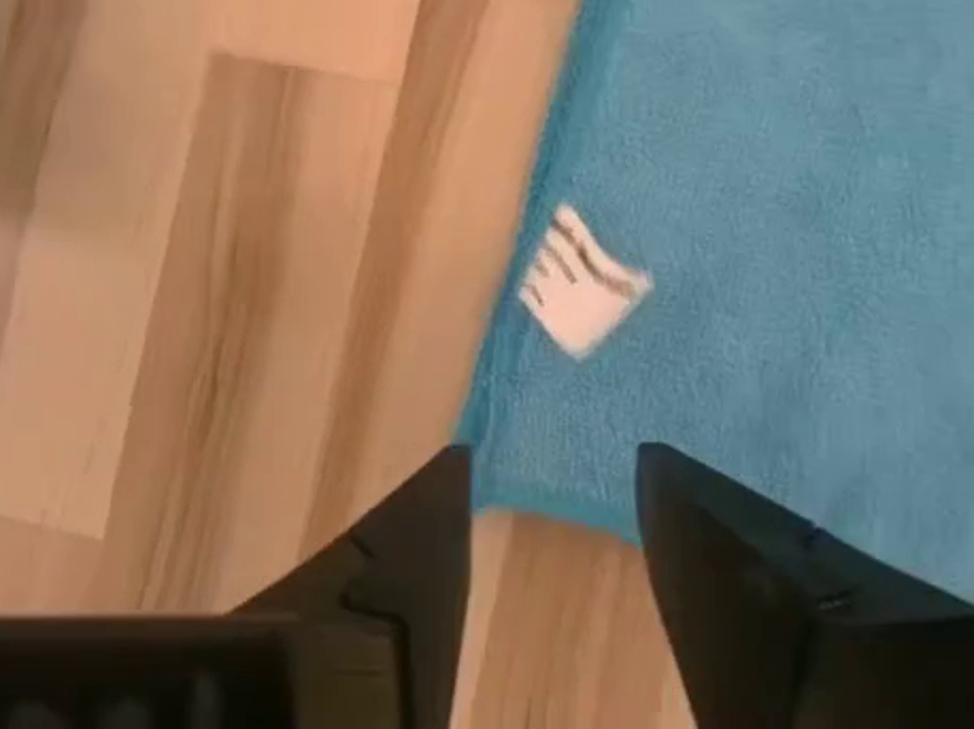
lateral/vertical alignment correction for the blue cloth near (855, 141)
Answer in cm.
6.4 centimeters to the right and 4.6 centimeters up

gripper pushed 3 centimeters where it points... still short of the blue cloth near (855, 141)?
yes

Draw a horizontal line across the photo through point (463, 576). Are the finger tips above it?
yes

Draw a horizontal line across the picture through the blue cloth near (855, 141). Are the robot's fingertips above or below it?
below

